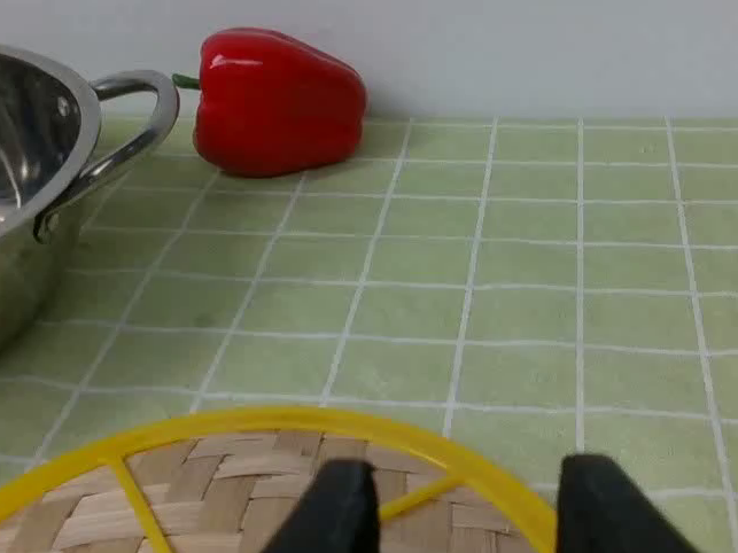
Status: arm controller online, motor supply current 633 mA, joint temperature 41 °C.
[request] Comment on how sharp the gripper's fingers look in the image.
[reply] The dark gripper fingers at the bottom edge are blurry and out of focus.
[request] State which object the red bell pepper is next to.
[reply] The red bell pepper is next to the handle of a metal pot.
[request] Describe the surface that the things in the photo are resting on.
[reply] They are on a green tiled surface with pale grid lines.
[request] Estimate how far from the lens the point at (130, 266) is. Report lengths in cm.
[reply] Maybe 48.9 centimetres.
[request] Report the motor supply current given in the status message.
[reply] 633 mA
